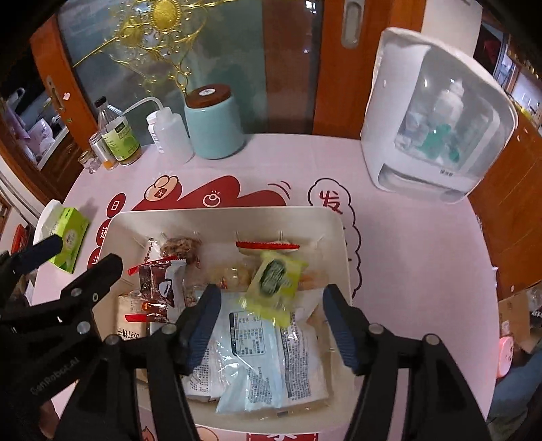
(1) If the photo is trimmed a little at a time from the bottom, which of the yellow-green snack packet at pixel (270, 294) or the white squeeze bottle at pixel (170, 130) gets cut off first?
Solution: The yellow-green snack packet
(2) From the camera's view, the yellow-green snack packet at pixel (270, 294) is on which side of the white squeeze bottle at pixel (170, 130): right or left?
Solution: Right
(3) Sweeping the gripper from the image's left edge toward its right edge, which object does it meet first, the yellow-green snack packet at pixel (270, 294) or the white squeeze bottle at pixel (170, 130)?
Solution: The white squeeze bottle
